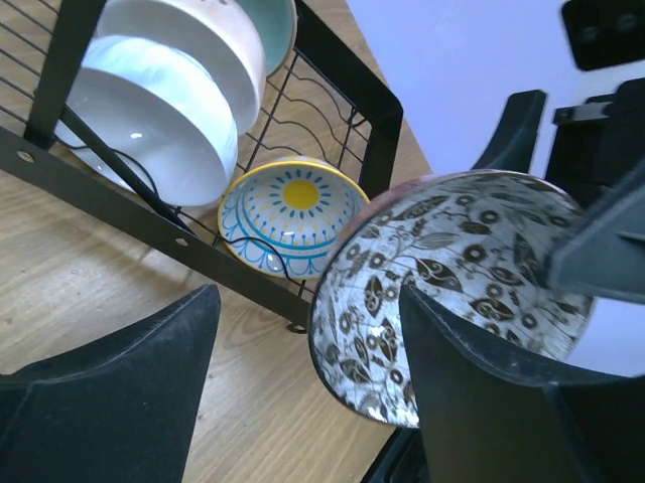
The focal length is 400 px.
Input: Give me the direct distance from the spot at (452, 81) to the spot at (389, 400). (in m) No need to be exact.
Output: 0.51m
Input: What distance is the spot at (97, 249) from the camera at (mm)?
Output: 278mm
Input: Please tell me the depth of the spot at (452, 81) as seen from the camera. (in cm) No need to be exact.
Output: 56cm
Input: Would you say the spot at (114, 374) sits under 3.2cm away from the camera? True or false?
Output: False
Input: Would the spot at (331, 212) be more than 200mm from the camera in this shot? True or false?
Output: True
